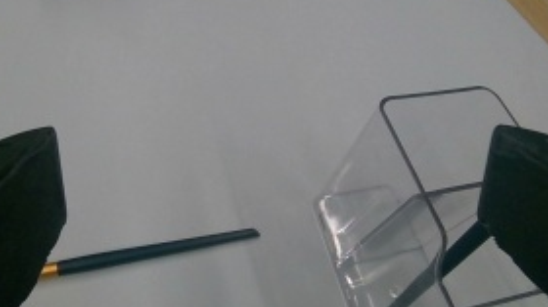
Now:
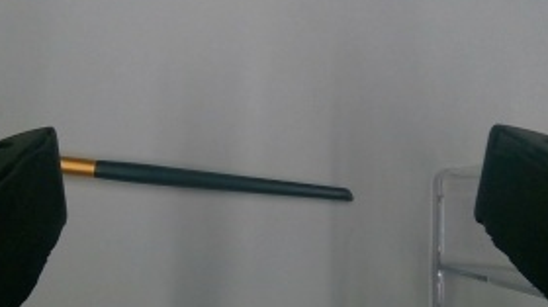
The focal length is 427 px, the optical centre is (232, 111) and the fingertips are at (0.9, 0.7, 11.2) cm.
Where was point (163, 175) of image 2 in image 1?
[111, 257]
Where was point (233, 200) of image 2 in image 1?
[171, 260]
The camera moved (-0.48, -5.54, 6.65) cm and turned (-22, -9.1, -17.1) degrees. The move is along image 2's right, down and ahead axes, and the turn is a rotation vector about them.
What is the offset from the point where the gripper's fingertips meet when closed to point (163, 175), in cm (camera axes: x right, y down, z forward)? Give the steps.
Same point in image 1: (111, 257)
Lens distortion: small
Without the rotation = (111, 257) rotated by (22, 9.1, 17.1) degrees = (174, 59)
Disparity in y = 59 - 175 = -116 px
Pixels from centre = 59 - 111 = -52 px
Depth = (focal length · move down - pixels from centre · move ahead) / disparity = (427 · (-5.54) - (-52) · 6.65) / (-116) = (-2365.58 - (-345.8)) / (-116) = -2019.78 / (-116) = 17.4 cm
Right of the camera = (x - centre x) · depth / focal length = (163 - 232) · 17.4 / 427 = -2.8 cm
Down from the camera = (y - centre y) · depth / focal length = (175 - 111) · 17.4 / 427 = 2.6 cm
Offset = (right, down, depth) - fingertips = (-2.8, 2.6, 17.4) - (0.9, 0.7, 11.2) = (-3.7, 1.9, 6.2) cm
If I closed now, would that point be between the fingertips? no
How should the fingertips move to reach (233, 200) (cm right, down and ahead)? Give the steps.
Same point in image 1: (171, 260)
Lens distortion: small
Without the rotation = (171, 260) rotated by (22, 9.1, 17.1) degrees = (226, 79)
Disparity in y = 79 - 200 = -121 px
Pixels from centre = 79 - 111 = -32 px
Depth = (focal length · move down - pixels from centre · move ahead) / disparity = (427 · (-5.54) - (-32) · 6.65) / (-121) = (-2365.58 - (-212.8)) / (-121) = -2152.78 / (-121) = 17.8 cm
Right of the camera = (x - centre x) · depth / focal length = (233 - 232) · 17.8 / 427 = 0.0 cm
Down from the camera = (y - centre y) · depth / focal length = (200 - 111) · 17.8 / 427 = 3.7 cm
Offset = (right, down, depth) - fingertips = (0.0, 3.7, 17.8) - (0.9, 0.7, 11.2) = (-0.9, 3.0, 6.6) cm
If I closed now, would that point be between the fingertips? no
